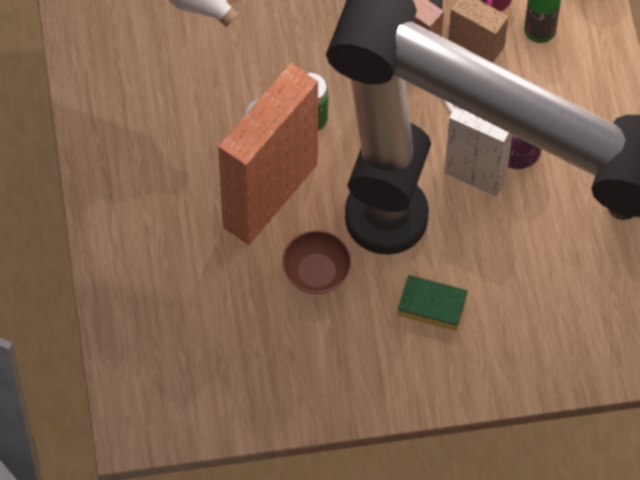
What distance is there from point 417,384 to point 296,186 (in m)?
0.405

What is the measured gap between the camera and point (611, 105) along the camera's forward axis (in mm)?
4878

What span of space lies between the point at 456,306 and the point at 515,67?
0.478m

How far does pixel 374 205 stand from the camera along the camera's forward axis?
4.623 meters

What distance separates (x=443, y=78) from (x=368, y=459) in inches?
56.83

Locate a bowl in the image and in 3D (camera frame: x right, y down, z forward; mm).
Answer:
(317, 261), at (-4, 35, 4737)

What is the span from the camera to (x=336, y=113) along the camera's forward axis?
4868 mm

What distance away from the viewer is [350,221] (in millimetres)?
4736

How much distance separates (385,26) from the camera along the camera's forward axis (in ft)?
13.843

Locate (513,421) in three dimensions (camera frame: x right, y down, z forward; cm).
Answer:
(31.1, 29.2, 462.8)

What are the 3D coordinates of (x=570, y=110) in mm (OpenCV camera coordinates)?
(369, -191, 4242)

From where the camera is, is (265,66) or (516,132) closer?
(516,132)

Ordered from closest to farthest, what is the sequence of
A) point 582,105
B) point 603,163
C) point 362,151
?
point 603,163 → point 362,151 → point 582,105

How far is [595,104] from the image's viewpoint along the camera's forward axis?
4878 millimetres

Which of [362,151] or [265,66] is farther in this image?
[265,66]

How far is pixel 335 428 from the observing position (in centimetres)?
460.7

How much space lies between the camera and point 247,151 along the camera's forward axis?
4514mm

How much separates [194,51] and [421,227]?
0.522 meters
